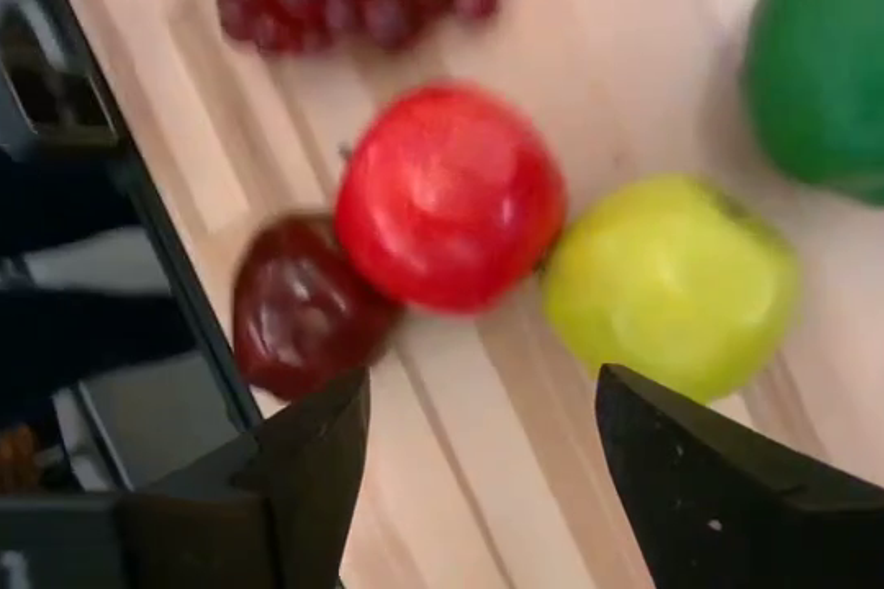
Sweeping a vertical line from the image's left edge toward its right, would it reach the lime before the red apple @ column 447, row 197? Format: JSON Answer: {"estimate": "no"}
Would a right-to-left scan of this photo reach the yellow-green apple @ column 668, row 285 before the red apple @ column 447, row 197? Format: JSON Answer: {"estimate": "yes"}
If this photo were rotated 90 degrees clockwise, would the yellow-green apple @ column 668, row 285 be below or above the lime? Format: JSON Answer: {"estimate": "above"}
